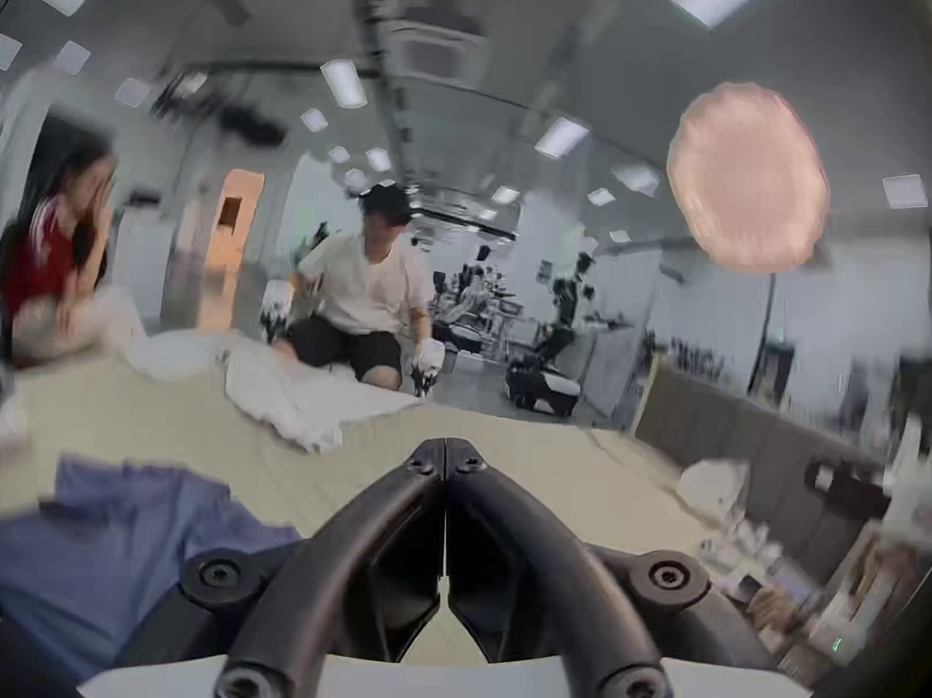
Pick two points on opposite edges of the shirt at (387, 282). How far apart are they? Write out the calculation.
Real span: about 50.9 cm
Opposite edges: (320, 285), (431, 281)
Apparent span = sqrt((431 - 320)^2 + (285 - 281)^2) = 111 px
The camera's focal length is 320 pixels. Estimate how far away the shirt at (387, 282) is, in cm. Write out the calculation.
Depth = focal length * real span / apparent span = 320 * 50.9 / 111 = 146.7 cm
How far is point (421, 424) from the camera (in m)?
1.00
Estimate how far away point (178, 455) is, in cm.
40.3
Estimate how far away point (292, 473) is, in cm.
53.0
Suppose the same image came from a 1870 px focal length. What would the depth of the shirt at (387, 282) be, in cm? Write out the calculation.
Depth = focal length * real span / apparent span = 1870 * 50.9 / 111 = 857.5 cm
